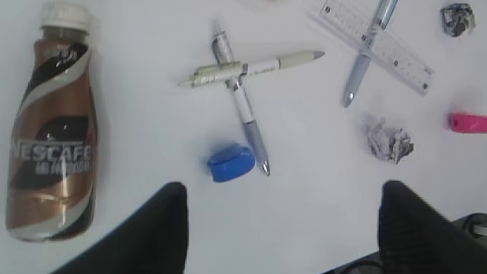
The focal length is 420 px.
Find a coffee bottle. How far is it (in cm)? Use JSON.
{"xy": [54, 135], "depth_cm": 29.2}
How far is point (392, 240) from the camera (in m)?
0.110
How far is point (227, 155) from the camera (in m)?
0.371
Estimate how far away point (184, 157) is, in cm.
37.8
